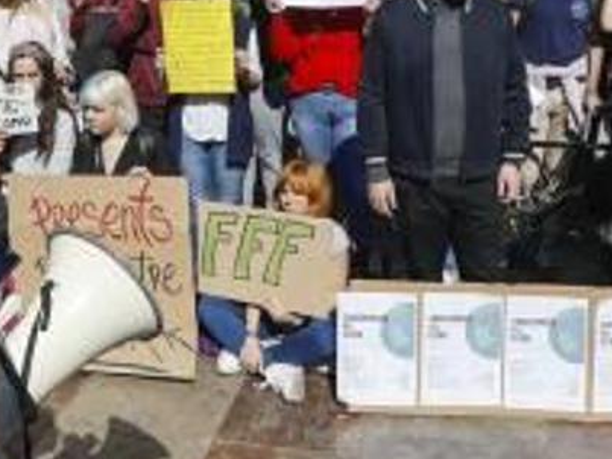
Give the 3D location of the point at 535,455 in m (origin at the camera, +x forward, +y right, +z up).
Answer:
(4.88, 0.92, -0.90)

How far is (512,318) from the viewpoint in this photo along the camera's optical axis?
16.5 feet

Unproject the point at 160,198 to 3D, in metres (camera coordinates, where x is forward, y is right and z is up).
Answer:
(5.48, -0.65, 0.14)

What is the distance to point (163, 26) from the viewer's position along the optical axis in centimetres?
626

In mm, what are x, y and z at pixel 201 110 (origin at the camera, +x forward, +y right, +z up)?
(6377, -542, 621)

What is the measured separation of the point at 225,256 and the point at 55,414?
1.02 meters

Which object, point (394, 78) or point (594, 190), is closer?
point (394, 78)

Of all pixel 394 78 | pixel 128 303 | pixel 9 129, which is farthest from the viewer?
pixel 9 129

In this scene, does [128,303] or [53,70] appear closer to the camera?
[128,303]

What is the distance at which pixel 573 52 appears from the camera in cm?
735

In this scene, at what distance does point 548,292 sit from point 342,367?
0.93 meters

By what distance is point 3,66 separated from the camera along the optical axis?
6728 millimetres

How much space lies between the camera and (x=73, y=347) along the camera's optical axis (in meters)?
2.74

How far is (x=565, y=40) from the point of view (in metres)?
7.28

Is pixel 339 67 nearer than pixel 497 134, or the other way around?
pixel 497 134

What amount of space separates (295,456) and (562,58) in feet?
11.4

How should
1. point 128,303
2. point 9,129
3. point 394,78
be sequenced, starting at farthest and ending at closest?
point 9,129, point 394,78, point 128,303

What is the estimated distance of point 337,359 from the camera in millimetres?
5241

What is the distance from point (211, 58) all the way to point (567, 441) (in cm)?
262

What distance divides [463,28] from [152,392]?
2.13 m

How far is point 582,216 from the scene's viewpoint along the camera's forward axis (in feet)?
22.8

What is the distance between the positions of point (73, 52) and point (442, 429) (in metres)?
3.44

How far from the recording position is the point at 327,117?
6.31m
